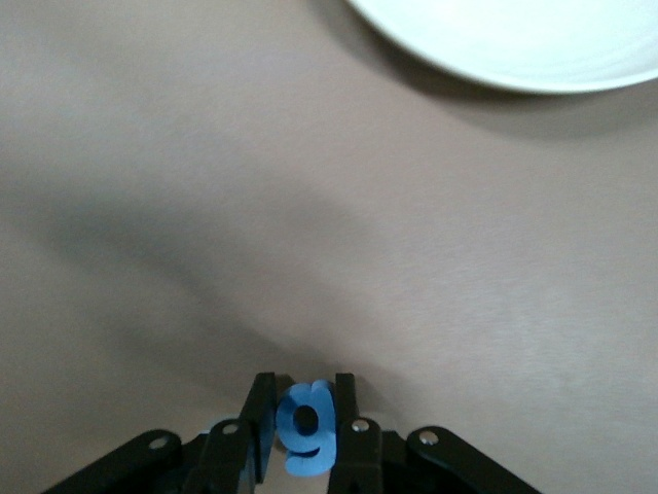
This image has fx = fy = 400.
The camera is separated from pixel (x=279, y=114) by 17 cm.
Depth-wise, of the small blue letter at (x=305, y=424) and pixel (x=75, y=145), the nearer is the small blue letter at (x=305, y=424).
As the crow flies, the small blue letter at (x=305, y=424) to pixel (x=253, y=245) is 7 cm.
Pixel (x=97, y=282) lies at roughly 17 cm from the camera.
